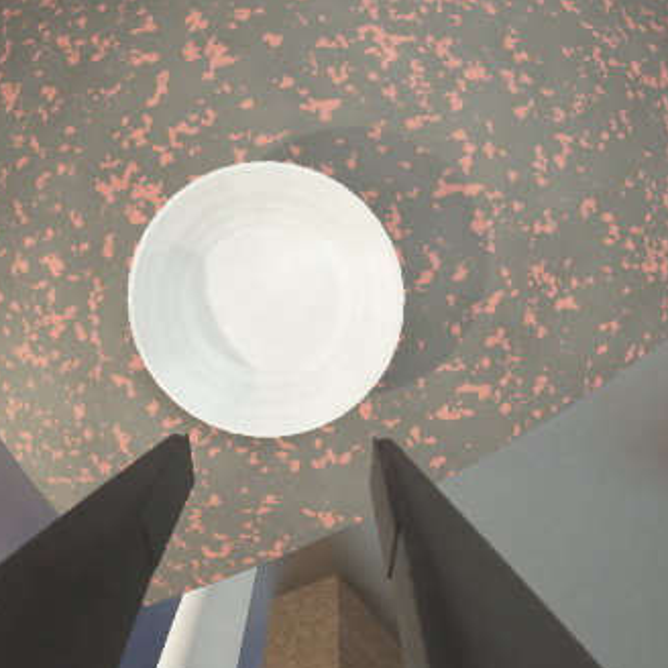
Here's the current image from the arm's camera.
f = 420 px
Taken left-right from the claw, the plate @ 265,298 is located 18 mm left.
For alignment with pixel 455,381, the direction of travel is right.
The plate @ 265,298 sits 233 mm from the camera.
